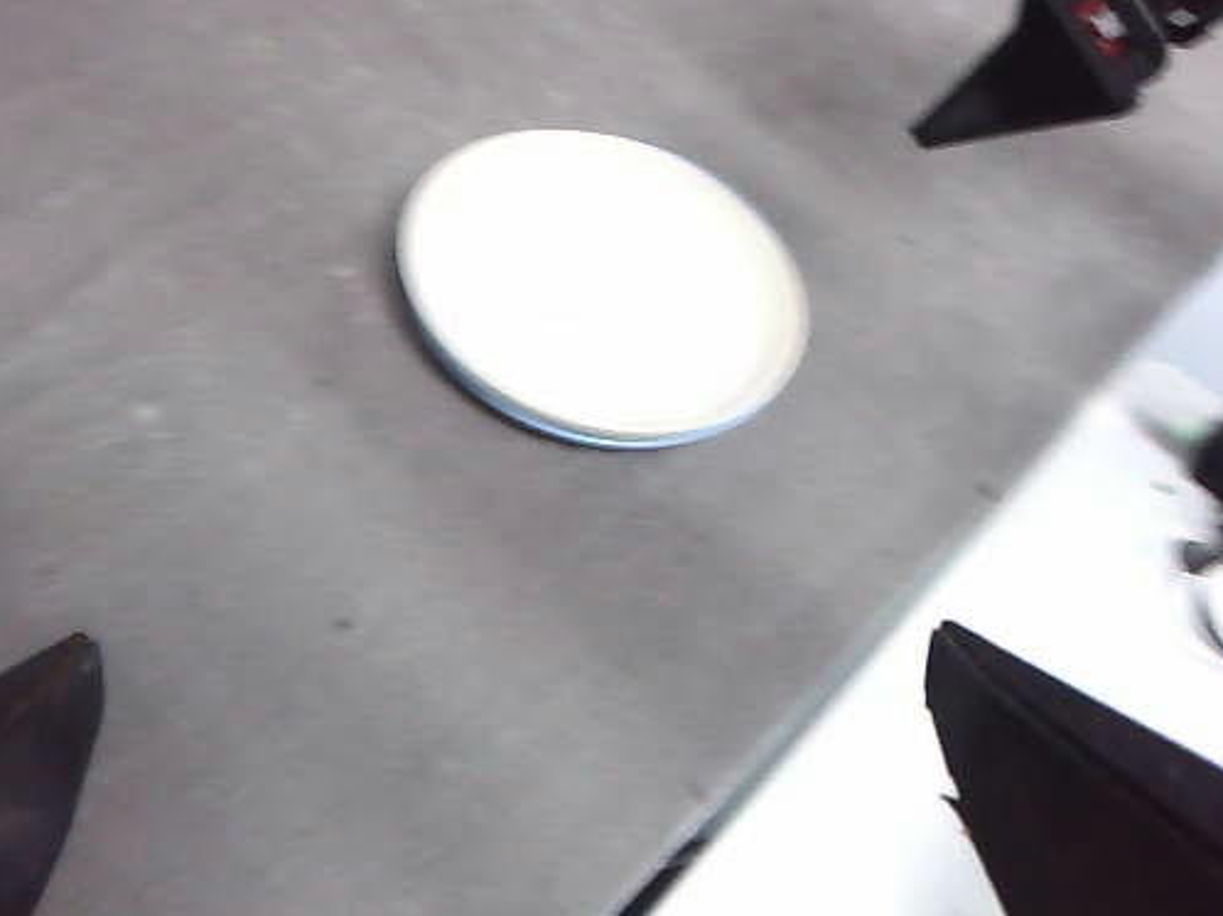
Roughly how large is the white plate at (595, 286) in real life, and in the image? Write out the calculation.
True span ≈ 21.2 cm
Edges: (401, 224), (800, 356)
Span in the image = √((800 − 401)² + (356 − 224)²) = 420 px
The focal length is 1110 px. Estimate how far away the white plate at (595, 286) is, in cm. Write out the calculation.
Depth = focal length × true span / span in the image = 1110 × 21.2 / 420 = 56.0 cm
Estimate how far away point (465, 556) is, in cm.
49.3
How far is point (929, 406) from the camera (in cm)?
57.8
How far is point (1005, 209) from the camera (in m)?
0.666
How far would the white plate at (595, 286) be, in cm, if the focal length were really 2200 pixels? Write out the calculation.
Depth = focal length × true span / span in the image = 2200 × 21.2 / 420 = 111.0 cm
